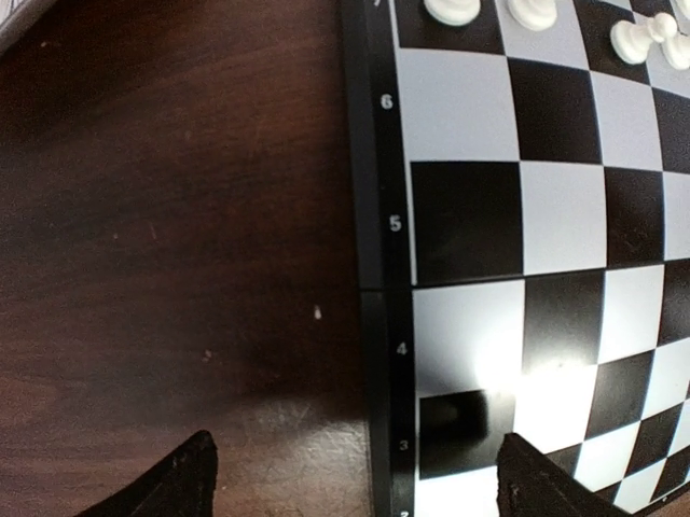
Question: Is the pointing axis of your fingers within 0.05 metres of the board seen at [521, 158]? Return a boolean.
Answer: false

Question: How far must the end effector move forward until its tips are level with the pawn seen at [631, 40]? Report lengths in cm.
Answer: approx. 4.3 centimetres

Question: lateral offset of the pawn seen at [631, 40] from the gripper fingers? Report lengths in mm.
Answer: right by 92 millimetres

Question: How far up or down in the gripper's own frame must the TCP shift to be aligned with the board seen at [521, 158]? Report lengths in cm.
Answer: up by 7.7 centimetres

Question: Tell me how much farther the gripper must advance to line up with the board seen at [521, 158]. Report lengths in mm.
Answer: approx. 32 millimetres

